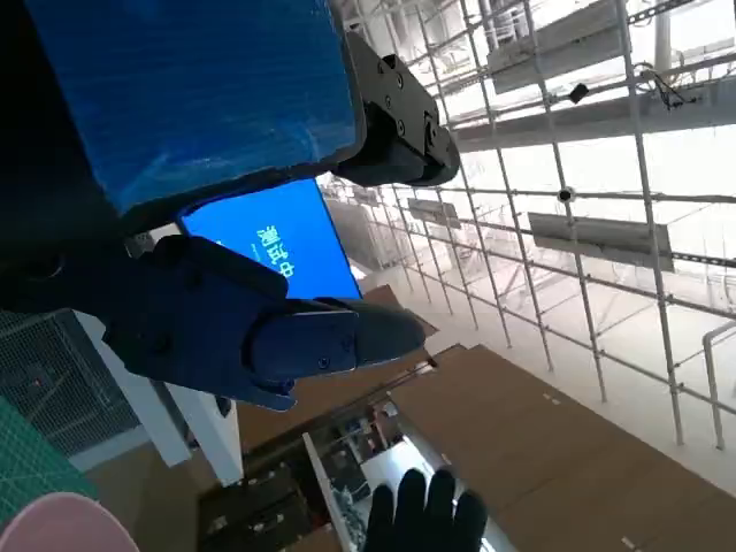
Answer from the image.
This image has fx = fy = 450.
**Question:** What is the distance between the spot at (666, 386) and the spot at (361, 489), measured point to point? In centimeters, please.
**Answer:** 196.0

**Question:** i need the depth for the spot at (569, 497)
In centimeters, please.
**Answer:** 210.1

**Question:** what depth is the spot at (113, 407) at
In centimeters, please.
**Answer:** 110.5

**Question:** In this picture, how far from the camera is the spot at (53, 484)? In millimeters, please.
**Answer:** 454

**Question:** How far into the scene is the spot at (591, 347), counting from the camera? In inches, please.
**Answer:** 122.7

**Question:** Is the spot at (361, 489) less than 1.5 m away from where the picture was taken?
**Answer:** no

